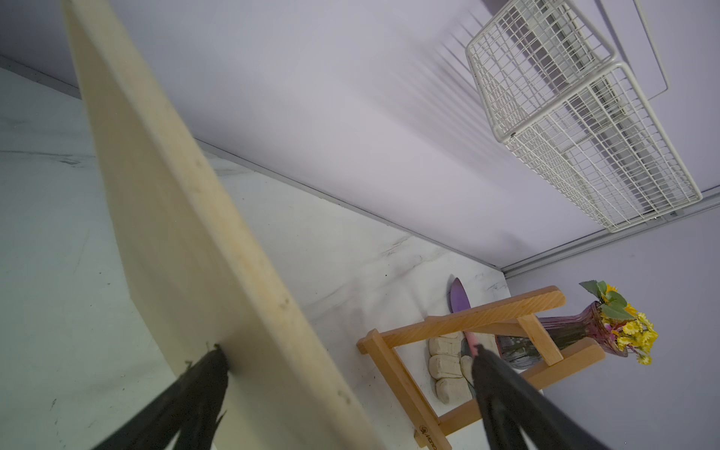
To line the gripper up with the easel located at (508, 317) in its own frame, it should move 19.1cm to the right and 15.3cm down.
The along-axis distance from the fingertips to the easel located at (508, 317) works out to 16.7cm.
